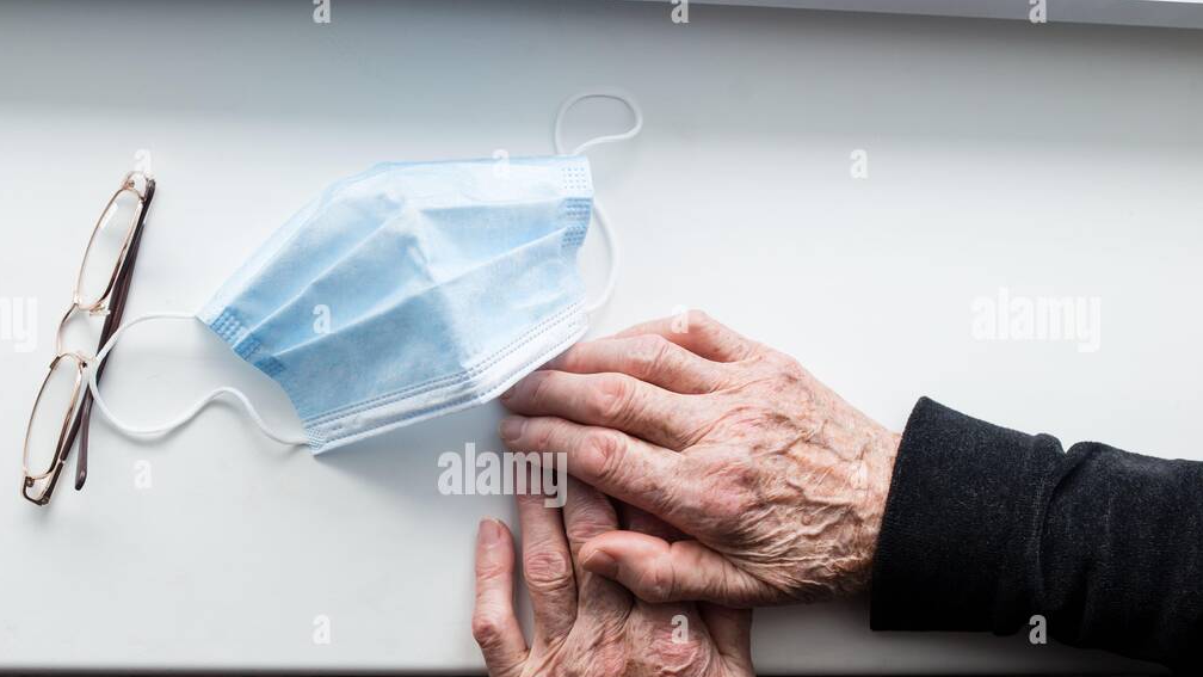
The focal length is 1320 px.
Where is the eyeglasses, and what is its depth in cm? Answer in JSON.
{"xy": [85, 338], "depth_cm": 52.2}
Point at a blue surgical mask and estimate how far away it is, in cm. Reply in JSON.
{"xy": [407, 291], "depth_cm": 50.4}
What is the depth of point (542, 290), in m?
0.52
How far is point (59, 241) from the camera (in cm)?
52.6
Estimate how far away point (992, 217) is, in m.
0.56
